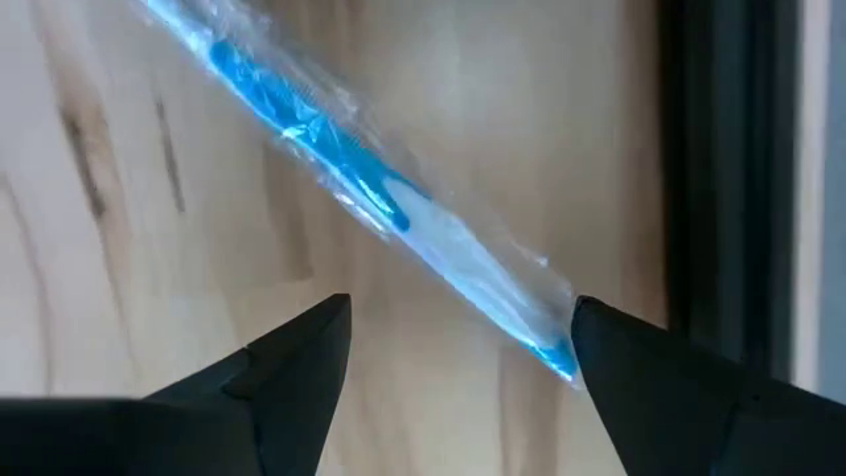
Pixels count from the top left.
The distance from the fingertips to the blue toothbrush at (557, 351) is 0.031m.
